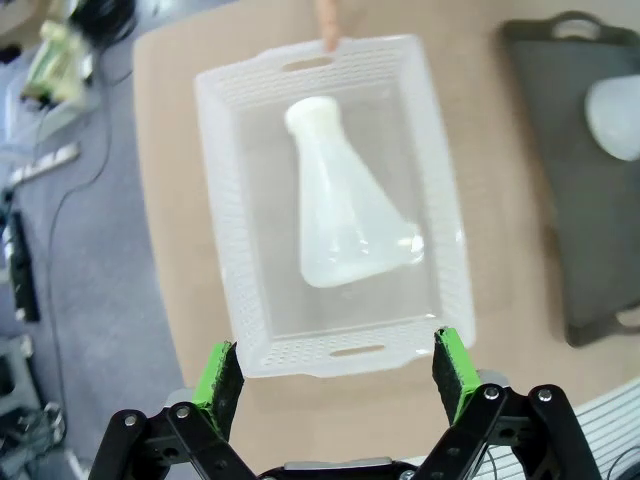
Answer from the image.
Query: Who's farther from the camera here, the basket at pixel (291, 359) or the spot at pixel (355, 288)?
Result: The spot at pixel (355, 288) is deeper.
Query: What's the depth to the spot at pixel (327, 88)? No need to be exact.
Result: Somewhere near 36 cm.
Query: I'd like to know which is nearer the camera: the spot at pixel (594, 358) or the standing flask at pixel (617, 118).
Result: The standing flask at pixel (617, 118) is nearer the lens.
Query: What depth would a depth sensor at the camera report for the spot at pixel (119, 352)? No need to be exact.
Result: Close to 132 cm.
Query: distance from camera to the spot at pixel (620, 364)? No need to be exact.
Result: Depth: 35 cm.
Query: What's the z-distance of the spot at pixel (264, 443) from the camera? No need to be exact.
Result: It's roughly 40 cm from the lens.
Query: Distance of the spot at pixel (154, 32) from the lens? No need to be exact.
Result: Around 38 cm.
